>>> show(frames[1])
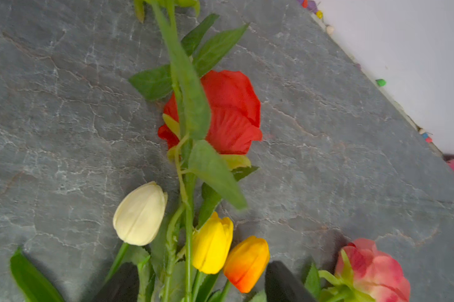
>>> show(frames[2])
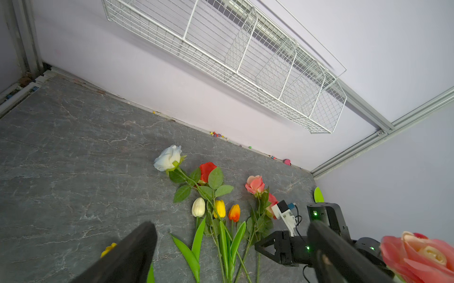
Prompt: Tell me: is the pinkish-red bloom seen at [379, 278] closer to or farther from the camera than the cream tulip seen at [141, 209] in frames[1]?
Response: farther

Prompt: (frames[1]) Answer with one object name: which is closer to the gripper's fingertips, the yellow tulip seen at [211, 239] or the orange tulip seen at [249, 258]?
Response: yellow tulip

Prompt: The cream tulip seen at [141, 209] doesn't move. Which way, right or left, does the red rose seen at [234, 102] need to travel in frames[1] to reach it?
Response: left

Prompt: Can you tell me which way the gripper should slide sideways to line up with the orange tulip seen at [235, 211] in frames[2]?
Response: right

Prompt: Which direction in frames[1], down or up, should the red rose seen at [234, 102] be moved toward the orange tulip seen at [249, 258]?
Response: down

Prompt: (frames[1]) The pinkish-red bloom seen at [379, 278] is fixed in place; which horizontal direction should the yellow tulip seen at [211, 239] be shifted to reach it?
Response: right

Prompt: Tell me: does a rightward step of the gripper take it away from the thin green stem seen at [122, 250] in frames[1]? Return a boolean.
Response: True

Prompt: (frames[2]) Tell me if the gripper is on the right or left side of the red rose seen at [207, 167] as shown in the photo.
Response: right

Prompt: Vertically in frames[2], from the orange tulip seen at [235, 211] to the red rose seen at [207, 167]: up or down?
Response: up

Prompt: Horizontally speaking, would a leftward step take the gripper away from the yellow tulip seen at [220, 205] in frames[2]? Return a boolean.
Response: False

